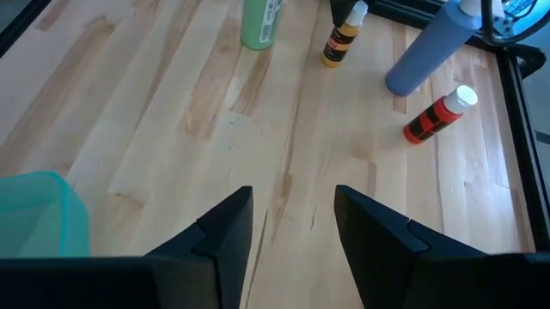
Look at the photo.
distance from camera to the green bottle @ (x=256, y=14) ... 36.6 cm
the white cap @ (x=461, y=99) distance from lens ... 31.8 cm
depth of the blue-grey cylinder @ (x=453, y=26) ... 32.0 cm
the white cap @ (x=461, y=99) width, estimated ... 3.4 cm
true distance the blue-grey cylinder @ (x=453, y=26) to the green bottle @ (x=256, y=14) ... 23.8 cm
